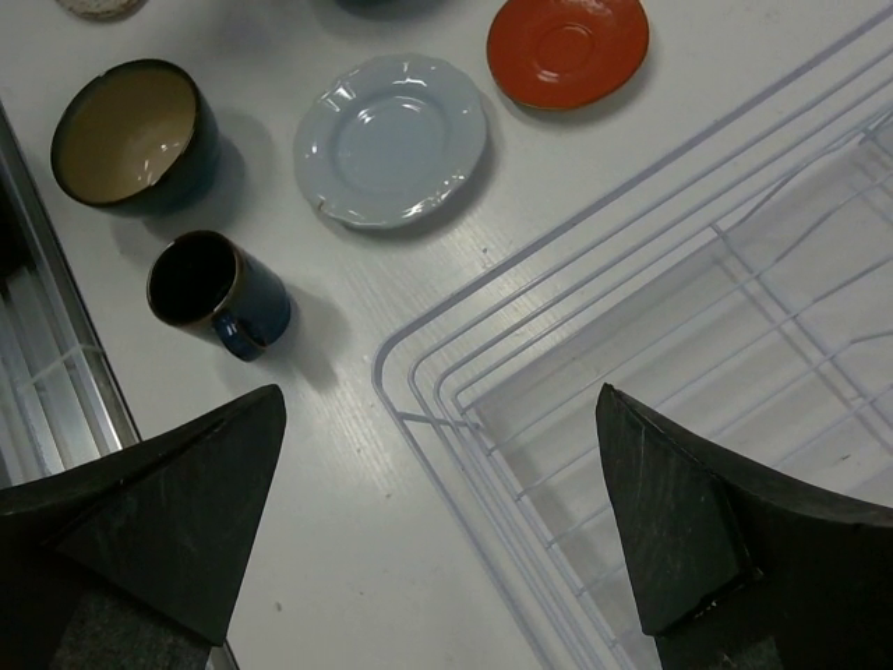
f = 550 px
<question>A crop window starts centred on the image; to bring it closer to the bowl at column 134, row 152, should it slide left or right?
1. left 2. right</question>
<answer>1</answer>
<question>Were the dish rack at column 730, row 300 exchanged with an item placed at the very middle of the picture, in which direction, left or right, would the item be carried?
1. right 2. left</question>
<answer>1</answer>
